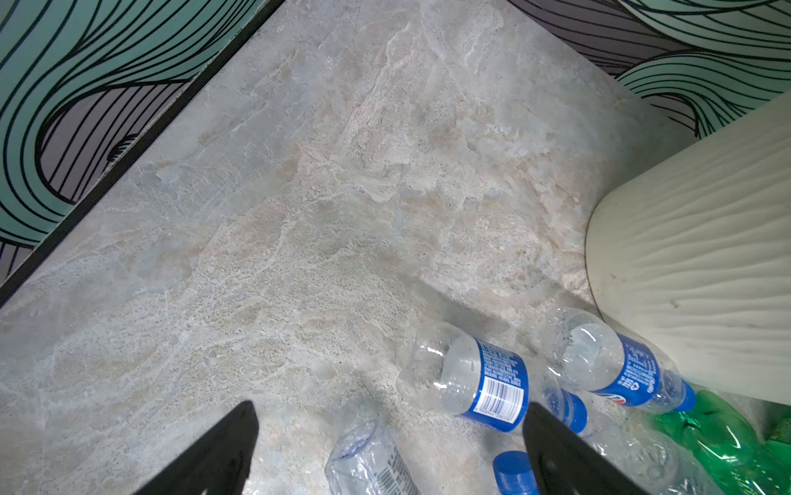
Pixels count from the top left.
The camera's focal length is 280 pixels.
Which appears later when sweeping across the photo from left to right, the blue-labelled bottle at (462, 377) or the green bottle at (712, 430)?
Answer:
The green bottle
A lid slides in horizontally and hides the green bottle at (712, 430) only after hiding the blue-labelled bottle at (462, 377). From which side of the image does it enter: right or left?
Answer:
Left
